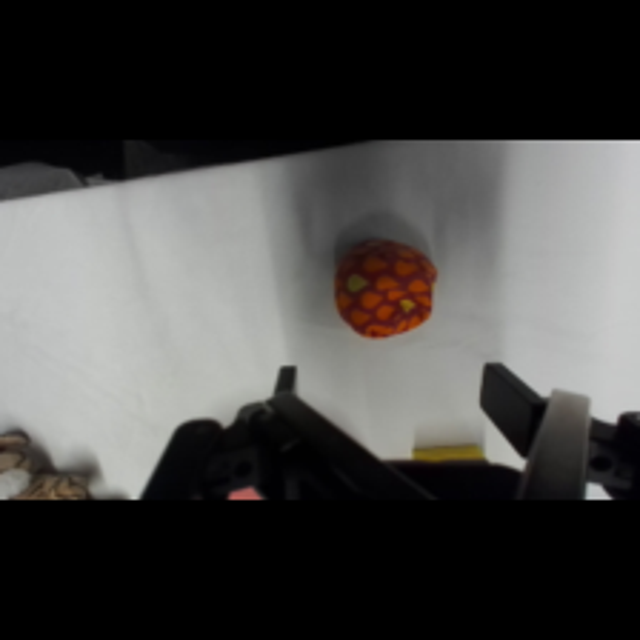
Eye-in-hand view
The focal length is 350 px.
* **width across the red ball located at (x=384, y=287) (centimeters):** 6.1
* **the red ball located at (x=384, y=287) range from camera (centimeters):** 20.9
